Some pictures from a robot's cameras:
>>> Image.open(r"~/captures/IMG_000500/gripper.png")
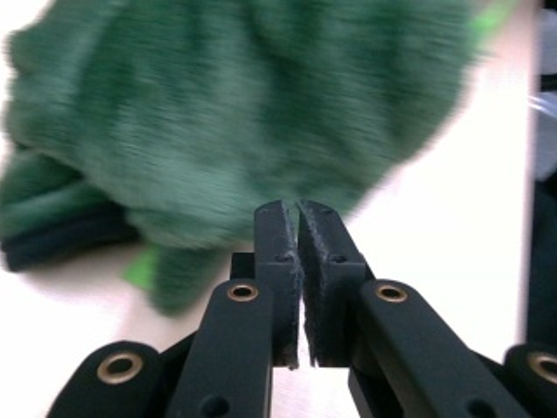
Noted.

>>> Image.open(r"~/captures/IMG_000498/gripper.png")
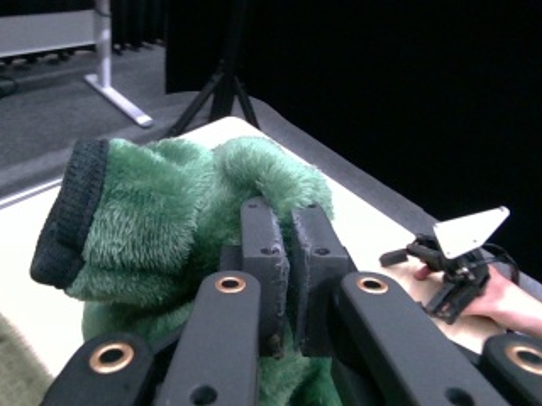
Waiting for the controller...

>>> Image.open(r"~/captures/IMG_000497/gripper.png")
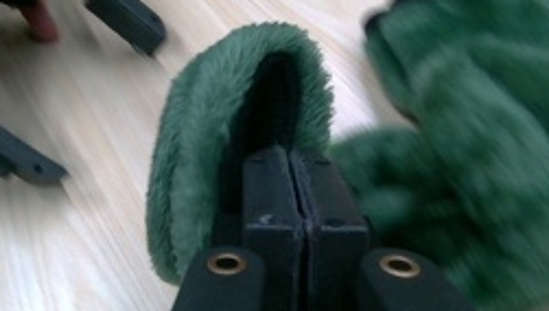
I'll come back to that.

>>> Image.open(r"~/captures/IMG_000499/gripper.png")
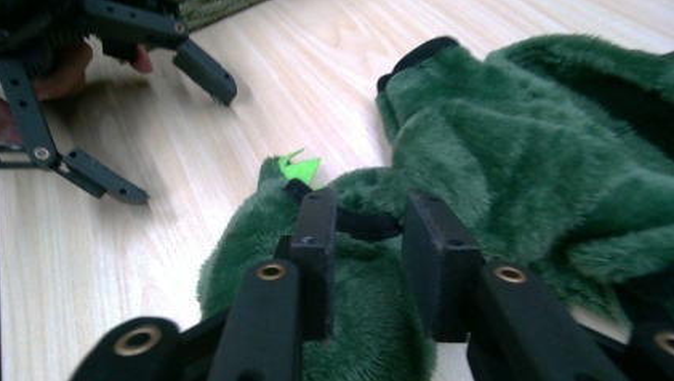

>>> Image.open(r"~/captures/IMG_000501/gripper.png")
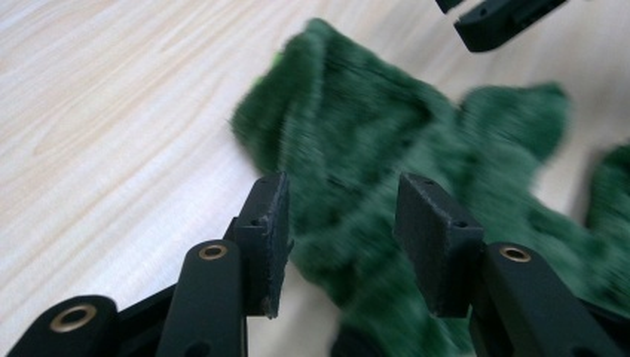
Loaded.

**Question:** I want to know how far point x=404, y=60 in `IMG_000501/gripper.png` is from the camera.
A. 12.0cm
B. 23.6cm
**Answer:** B

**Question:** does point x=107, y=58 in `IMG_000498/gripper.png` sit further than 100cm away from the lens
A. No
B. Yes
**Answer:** B

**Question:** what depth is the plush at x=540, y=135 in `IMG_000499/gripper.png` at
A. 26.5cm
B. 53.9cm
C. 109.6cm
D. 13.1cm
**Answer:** D

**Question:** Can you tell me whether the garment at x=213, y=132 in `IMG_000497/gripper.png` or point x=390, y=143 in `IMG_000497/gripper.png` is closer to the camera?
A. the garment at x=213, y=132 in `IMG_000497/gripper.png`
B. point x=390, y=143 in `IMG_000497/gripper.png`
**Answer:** A

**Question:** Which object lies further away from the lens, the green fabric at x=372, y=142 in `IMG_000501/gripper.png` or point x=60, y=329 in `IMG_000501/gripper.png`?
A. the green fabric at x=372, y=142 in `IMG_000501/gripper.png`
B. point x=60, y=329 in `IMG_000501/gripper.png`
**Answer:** A

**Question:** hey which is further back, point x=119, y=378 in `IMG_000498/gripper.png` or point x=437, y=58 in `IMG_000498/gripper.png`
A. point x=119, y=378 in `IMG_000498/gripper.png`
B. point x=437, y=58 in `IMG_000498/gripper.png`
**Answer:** B

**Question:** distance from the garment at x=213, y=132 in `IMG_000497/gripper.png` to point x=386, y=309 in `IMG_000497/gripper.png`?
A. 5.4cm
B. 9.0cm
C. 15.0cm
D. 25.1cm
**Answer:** A

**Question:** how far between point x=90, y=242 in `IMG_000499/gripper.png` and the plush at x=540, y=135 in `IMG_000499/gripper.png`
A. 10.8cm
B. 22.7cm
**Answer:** B

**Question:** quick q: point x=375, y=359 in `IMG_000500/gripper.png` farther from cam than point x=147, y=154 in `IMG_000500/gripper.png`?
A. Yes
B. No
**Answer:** B

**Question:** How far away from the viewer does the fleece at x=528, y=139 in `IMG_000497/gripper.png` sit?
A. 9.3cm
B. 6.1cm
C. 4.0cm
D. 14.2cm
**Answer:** D

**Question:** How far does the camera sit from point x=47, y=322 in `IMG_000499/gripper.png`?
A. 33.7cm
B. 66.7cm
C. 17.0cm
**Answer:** C

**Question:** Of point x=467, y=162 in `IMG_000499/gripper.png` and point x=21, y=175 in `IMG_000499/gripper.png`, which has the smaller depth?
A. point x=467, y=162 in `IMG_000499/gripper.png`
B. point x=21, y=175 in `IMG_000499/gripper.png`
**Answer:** A

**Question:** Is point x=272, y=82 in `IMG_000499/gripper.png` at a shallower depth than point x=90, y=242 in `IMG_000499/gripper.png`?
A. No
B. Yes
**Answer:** A

